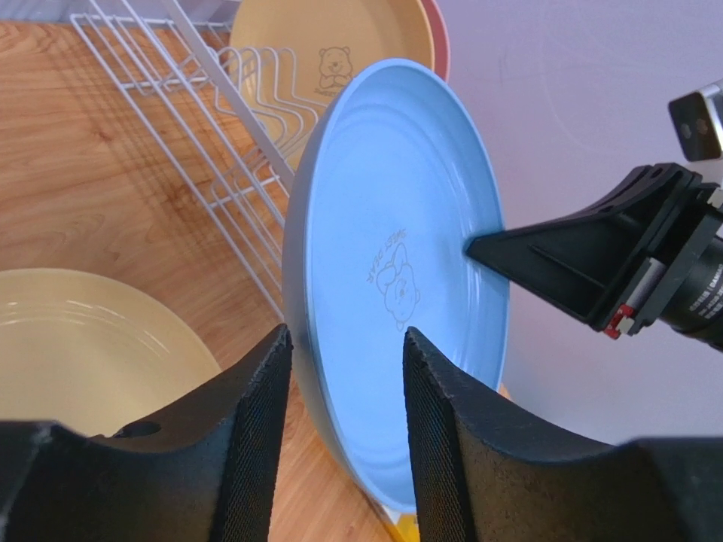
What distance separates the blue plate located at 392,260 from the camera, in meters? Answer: 0.254
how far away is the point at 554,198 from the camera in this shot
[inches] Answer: 26.8
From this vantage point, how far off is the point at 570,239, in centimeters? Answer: 28.8
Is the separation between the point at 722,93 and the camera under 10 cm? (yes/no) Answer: No.
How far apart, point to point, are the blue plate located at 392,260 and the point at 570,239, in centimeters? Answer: 11.2
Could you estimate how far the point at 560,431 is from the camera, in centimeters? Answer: 7.4
